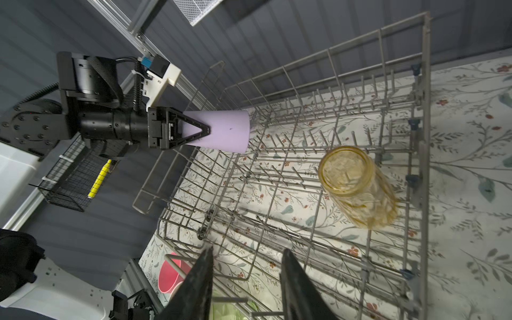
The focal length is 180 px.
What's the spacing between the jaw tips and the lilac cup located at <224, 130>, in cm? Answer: About 27.7 cm
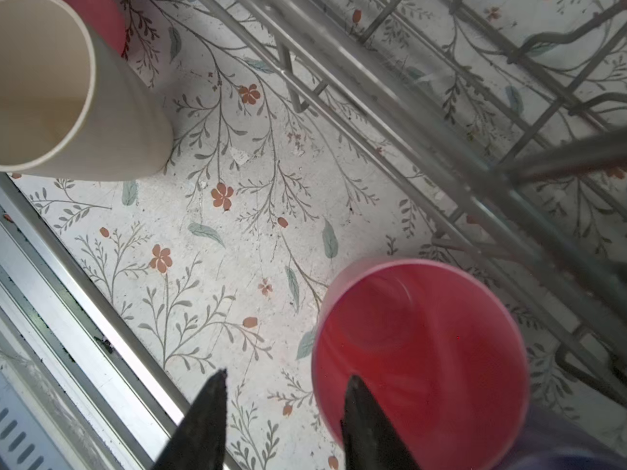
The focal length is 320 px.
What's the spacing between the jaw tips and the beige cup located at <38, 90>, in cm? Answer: About 21.0 cm
